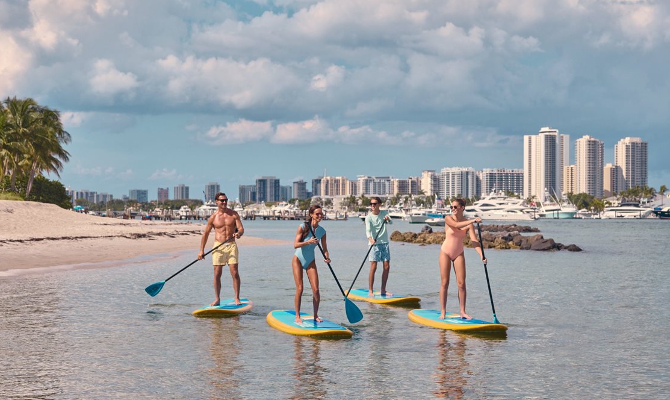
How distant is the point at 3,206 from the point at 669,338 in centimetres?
4673

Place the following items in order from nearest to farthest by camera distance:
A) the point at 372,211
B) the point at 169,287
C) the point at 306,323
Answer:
1. the point at 306,323
2. the point at 372,211
3. the point at 169,287

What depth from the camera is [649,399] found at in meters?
8.94

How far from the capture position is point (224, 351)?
11.6m

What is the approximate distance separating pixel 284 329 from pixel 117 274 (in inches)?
563

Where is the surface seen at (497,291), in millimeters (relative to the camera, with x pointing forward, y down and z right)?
(22191, 3080, 5489)

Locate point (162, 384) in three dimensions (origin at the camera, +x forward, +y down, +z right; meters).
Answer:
(9.26, 2.61, -2.44)

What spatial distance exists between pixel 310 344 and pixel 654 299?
44.7 feet

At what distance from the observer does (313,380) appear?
9.63m

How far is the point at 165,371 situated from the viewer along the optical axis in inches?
396

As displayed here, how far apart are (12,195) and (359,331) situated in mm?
55010

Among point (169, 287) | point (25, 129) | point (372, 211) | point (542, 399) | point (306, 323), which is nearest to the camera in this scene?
point (542, 399)

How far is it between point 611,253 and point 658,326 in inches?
1328

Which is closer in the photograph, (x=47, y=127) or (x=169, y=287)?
(x=169, y=287)

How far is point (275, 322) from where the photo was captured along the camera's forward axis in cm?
1371

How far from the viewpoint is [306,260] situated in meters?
12.1

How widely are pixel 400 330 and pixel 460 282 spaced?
1.73m

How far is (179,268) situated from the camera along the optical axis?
95.4ft

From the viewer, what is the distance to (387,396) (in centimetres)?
886

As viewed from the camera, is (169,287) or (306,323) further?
(169,287)

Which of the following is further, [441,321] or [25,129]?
[25,129]

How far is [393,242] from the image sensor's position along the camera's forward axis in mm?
60735

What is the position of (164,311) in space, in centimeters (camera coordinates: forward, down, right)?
(1626, 278, -424)
